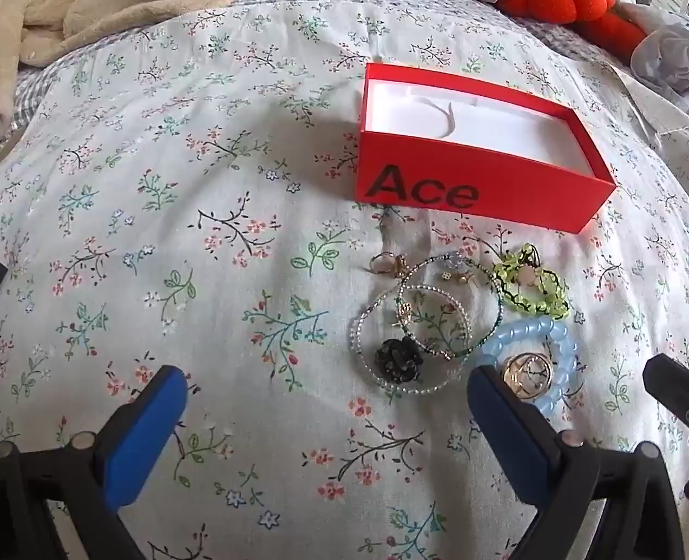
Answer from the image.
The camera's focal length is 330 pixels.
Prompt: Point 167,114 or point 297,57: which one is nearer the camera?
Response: Of point 167,114 and point 297,57, nearest the camera position is point 167,114.

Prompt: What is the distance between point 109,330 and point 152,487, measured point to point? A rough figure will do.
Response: distance from point 109,330 to point 152,487 is roughly 9 centimetres

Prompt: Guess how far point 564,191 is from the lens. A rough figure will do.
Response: In this image, the depth of point 564,191 is roughly 18 centimetres.

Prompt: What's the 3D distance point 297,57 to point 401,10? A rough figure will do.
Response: Taking depth into account, point 297,57 and point 401,10 are 17 centimetres apart.

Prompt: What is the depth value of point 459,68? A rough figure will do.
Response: The depth at point 459,68 is 34 centimetres.

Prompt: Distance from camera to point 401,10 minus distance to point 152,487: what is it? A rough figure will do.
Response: The difference in camera distance, point 401,10 minus point 152,487, is 23 centimetres.

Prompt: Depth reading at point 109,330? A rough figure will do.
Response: The depth of point 109,330 is 16 centimetres.

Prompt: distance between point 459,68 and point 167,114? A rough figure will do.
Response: In the real scene, point 459,68 and point 167,114 are separated by 35 centimetres, point to point.

